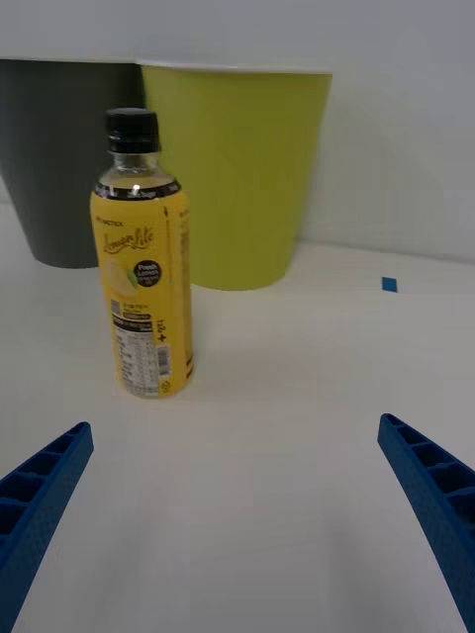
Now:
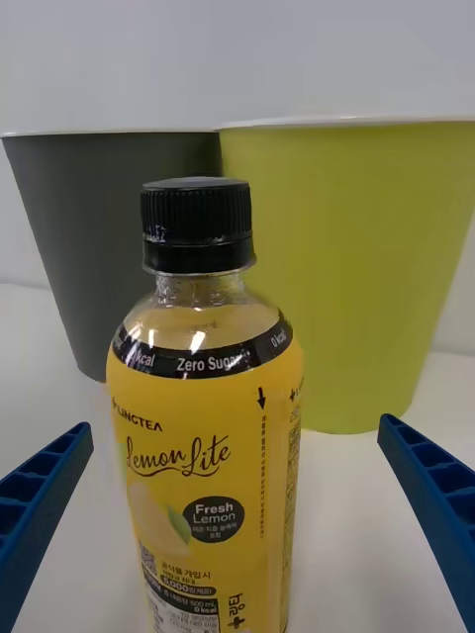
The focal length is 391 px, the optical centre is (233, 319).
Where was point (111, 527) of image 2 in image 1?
[83, 341]
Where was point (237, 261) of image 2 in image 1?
[152, 149]
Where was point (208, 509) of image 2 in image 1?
[144, 267]
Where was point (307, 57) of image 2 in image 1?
out of view
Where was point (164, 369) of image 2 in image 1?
[122, 197]
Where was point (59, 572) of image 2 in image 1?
[54, 362]
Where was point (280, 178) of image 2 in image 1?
[183, 105]
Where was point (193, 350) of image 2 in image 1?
[134, 189]
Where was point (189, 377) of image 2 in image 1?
[133, 200]
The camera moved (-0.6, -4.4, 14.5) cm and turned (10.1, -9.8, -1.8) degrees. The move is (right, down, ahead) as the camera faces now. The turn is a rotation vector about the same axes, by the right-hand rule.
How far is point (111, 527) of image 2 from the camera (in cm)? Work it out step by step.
Same point in image 1: (83, 341)
Lens distortion: small
Without the rotation = (83, 341) rotated by (-10.1, 9.8, 1.8) degrees = (152, 405)
Disparity in y = 405 − 527 = -122 px
Pixels from centre = 405 − 319 = 86 px
Depth = (focal length × move down − pixels from centre × move ahead) / disparity = (391 × (-4.4) − 86 × 14.5) / (-122) = (-1720.4 − 1247) / (-122) = -2967.4 / (-122) = 24.3 cm
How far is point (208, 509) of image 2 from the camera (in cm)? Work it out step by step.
Same point in image 1: (144, 267)
Lens distortion: small
Without the rotation = (144, 267) rotated by (-10.1, 9.8, 1.8) degrees = (213, 335)
Disparity in y = 335 − 509 = -174 px
Pixels from centre = 335 − 319 = 16 px
Depth = (focal length × move down − pixels from centre × move ahead) / disparity = (391 × (-4.4) − 16 × 14.5) / (-174) = (-1720.4 − 232) / (-174) = -1952.4 / (-174) = 11.2 cm
